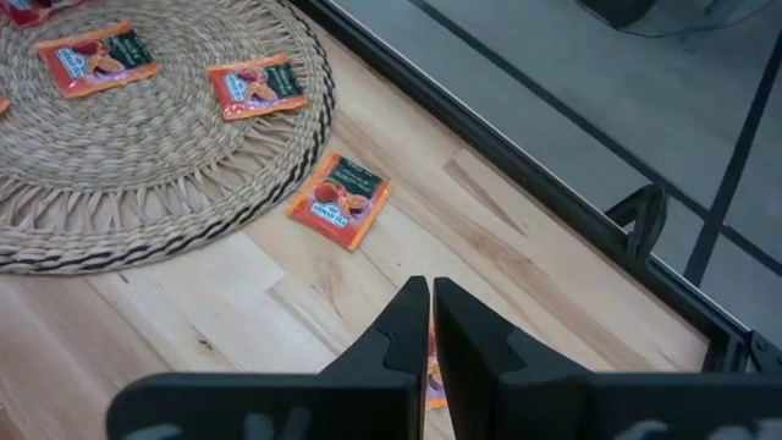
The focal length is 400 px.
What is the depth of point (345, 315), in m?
0.302
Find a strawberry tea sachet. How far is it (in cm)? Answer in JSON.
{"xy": [257, 84], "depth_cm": 36.7}
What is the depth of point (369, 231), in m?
0.340
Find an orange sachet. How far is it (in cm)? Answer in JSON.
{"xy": [99, 60], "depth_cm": 33.8}
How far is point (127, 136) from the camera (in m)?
0.319
